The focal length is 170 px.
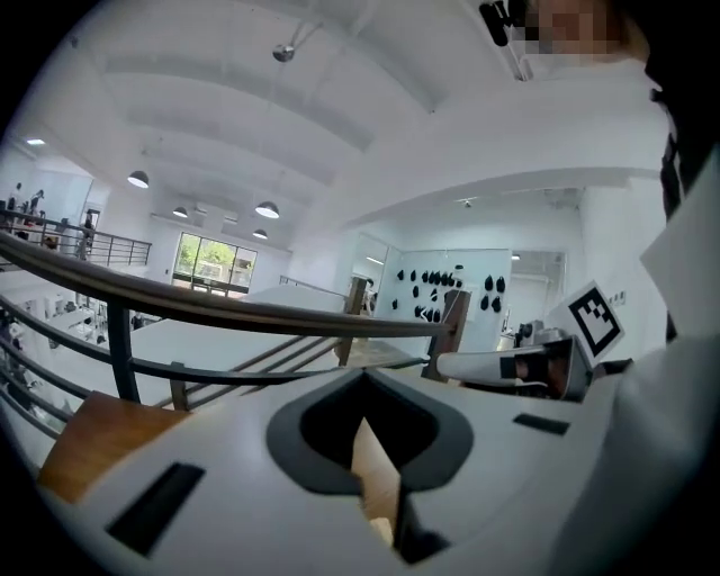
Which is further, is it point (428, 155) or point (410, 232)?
point (410, 232)

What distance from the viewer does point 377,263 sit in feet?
13.890

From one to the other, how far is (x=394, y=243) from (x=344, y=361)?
304.9cm

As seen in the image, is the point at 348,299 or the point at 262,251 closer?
the point at 348,299

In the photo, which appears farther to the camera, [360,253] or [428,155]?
[360,253]

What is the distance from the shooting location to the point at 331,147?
2662 mm

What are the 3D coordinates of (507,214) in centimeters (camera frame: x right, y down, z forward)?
(258.2, -131.5, 227.3)

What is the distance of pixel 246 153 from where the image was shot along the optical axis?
8.723 ft

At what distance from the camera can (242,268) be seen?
5.175 m

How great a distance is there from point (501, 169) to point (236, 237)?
668.2 cm

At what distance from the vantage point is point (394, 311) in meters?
4.240

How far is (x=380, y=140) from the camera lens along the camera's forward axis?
234.4cm

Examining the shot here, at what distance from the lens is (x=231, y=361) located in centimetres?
155.2

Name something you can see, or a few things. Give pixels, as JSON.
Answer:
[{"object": "pants", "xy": [383, 528]}]

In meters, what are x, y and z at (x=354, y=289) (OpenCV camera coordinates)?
(-0.067, 0.003, 2.311)

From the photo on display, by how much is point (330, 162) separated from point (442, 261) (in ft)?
10.446

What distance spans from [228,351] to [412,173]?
2899 mm

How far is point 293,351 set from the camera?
6.504 ft
